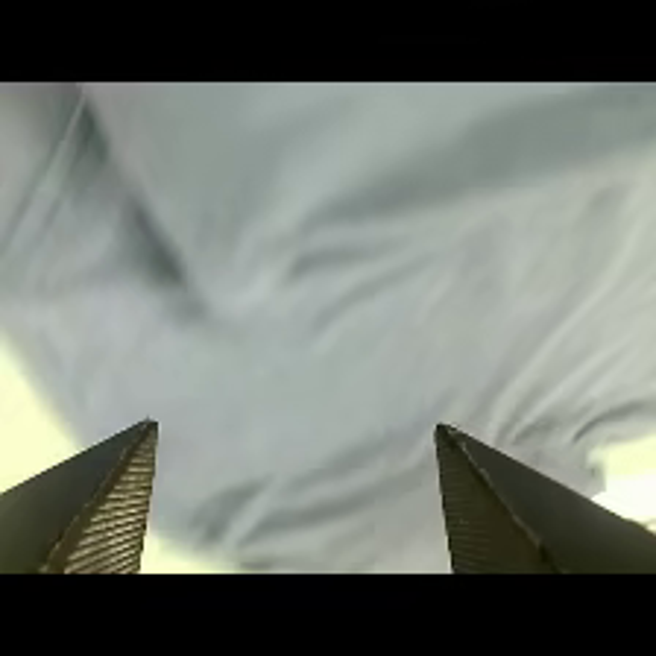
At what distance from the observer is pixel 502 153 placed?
22.9 cm

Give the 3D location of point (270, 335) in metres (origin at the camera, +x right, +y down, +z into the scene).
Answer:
(-0.012, -0.001, 0.244)

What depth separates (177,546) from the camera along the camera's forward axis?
1.016 ft

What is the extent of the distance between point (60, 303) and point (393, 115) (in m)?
0.110

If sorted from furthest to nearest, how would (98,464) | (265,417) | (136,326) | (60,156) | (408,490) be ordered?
(408,490) > (265,417) > (136,326) > (60,156) > (98,464)

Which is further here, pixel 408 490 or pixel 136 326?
pixel 408 490

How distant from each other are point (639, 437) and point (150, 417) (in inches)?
12.41

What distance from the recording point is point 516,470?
0.095 meters

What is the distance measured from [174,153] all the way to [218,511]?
172mm

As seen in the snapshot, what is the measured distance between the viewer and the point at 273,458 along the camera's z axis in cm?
29.3

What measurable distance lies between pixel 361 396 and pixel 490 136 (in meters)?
0.116

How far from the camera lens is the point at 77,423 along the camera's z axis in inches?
9.31

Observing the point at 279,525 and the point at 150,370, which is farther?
the point at 279,525

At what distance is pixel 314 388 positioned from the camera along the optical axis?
27.3 cm

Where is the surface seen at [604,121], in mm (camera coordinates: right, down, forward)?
(101, -74, 237)

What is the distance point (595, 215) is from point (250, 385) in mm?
147

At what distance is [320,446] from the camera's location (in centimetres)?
30.1

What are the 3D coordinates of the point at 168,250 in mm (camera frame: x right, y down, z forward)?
(-40, -26, 203)

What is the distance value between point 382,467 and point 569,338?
0.344 feet

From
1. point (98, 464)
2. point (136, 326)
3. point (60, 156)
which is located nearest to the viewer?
point (98, 464)

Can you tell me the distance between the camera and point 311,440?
296 millimetres

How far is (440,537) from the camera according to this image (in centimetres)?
40.8

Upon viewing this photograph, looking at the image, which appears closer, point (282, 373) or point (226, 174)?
point (226, 174)
